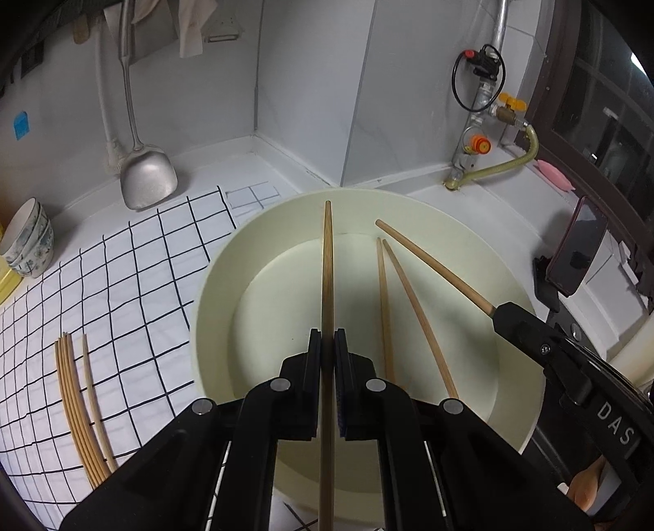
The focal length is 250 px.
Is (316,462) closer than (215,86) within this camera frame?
Yes

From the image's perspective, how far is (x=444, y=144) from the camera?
1.290 feet

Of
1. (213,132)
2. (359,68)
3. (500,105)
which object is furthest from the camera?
(213,132)

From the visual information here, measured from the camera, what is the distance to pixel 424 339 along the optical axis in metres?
0.21

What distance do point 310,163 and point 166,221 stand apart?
8.75 inches

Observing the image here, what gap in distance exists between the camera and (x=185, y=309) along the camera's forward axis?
0.22 m

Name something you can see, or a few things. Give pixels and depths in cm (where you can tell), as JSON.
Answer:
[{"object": "stand", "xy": [543, 286]}, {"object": "wooden chopstick", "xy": [327, 266], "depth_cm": 16.5}, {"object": "yellow hose", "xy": [496, 167], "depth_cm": 34.6}, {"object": "cream basin", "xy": [213, 266], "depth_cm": 16.6}, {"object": "metal spatula", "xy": [149, 176], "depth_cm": 27.7}, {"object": "checked cloth", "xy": [135, 286], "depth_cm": 22.8}]

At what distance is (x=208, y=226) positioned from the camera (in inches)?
11.58

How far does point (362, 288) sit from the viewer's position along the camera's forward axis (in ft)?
0.79

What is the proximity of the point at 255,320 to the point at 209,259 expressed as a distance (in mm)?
111

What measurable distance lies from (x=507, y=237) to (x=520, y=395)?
34.4 cm

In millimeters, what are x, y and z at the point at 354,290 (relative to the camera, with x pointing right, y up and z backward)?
(26, -16, -238)

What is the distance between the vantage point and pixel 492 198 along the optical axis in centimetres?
41.2

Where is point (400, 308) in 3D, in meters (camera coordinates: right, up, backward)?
(0.070, -0.034, -0.231)

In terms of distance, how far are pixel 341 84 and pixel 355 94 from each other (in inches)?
1.09

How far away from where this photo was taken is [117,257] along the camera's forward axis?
24.1 centimetres

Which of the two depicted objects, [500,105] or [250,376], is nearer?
[250,376]

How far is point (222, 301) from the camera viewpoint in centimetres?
18.2
